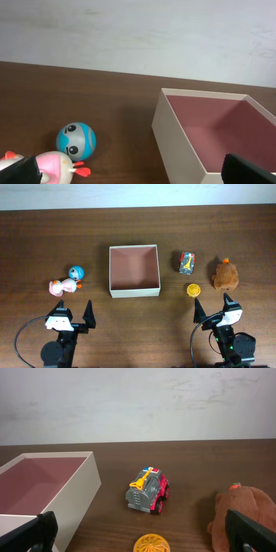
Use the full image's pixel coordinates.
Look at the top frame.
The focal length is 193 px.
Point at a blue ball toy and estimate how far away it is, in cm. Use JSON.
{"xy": [76, 139], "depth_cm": 27.0}
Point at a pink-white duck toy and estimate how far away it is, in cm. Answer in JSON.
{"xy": [52, 171], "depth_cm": 23.0}
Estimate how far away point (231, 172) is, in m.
0.087
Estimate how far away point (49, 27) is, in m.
0.539
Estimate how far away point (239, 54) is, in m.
0.650
